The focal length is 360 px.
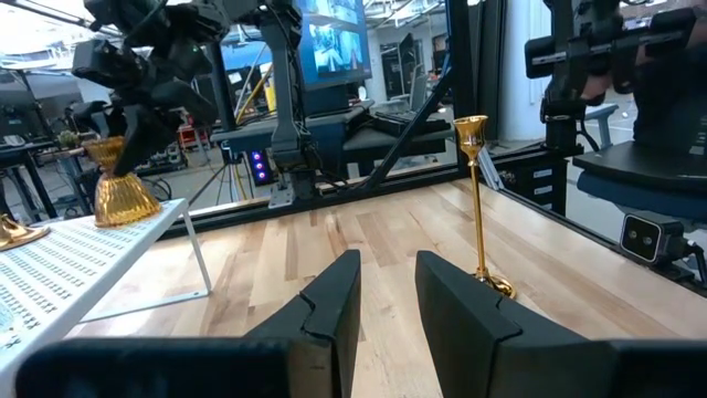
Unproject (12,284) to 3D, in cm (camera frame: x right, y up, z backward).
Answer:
(-28.7, -6.9, -29.6)

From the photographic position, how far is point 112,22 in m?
0.369

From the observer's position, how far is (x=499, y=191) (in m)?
0.716

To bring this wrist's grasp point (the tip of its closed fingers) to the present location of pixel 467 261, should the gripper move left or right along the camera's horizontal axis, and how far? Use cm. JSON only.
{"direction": "right", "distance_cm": 14.3}

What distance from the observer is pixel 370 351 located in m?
0.362

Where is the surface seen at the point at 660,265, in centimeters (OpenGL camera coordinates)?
(35.2, -7.4, -41.1)

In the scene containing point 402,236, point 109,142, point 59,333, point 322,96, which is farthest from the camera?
point 322,96

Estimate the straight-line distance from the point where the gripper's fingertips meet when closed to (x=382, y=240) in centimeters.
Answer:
48.6

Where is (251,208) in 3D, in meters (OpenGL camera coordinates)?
(-0.240, -0.014, -0.817)

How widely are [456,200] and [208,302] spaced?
478 mm

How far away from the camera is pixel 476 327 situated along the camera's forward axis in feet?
0.213

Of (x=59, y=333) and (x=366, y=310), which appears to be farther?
(x=366, y=310)

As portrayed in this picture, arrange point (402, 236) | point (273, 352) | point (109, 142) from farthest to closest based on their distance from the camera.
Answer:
point (402, 236)
point (109, 142)
point (273, 352)

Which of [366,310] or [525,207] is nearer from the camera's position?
[366,310]

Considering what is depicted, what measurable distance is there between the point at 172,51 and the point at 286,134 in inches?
12.23

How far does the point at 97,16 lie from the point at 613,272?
63.1 centimetres

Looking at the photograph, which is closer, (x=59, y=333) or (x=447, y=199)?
(x=59, y=333)

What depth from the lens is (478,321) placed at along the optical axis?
6.5cm

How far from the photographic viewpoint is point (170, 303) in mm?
508

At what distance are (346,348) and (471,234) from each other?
52.5 cm

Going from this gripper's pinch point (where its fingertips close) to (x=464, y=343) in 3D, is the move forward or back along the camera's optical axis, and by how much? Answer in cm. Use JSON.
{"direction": "back", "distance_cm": 3.9}

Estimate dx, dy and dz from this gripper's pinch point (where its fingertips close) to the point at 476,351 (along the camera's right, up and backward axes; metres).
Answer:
(0.012, -0.008, 0.044)

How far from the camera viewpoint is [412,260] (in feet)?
1.695

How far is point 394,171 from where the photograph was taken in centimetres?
89.8

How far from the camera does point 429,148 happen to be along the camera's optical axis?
910 millimetres

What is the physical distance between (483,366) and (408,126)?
2.640 ft

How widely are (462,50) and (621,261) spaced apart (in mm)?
496
